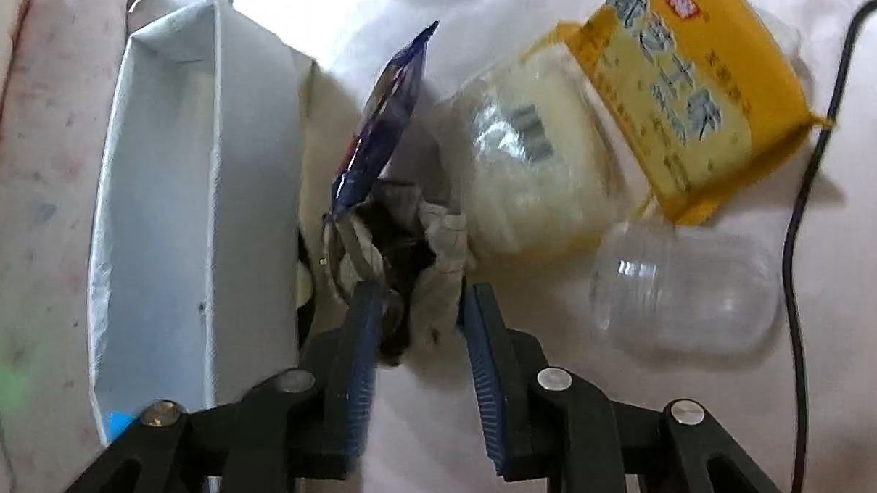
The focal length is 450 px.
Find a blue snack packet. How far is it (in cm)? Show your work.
Position in the image: (392, 101)
Edges: (363, 112), (404, 130)
Apparent size = sqrt((404 - 363)^2 + (130 - 112)^2) = 45 px
Actual size ≈ 1.9 cm
Distance from the camera = focal length * actual size / apparent size = 450 * 1.9 / 45 = 19.0 cm
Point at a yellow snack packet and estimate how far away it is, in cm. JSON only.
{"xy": [698, 88], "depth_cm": 12.1}
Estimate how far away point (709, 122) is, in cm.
12.0
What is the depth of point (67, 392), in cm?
24.5
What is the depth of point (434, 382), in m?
0.197
